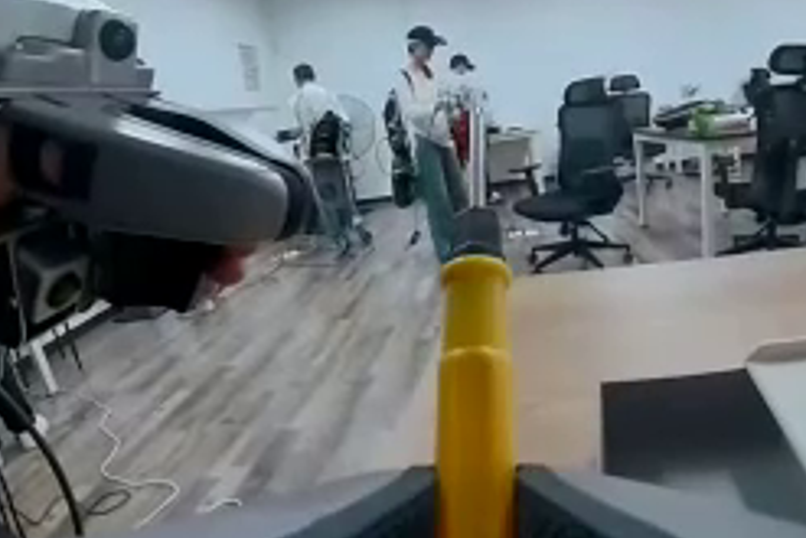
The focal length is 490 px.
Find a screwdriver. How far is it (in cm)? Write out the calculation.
Location: (471, 454)
Edge pixels: (435, 464), (517, 464)
Span in the image = 517 − 435 = 82 px
Real span ≈ 2.0 cm
Depth = focal length × real span ÷ span in the image = 490 × 2.0 ÷ 82 = 12.0 cm
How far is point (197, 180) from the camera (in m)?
0.139
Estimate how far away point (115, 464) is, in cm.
151.0
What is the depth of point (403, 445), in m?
0.421
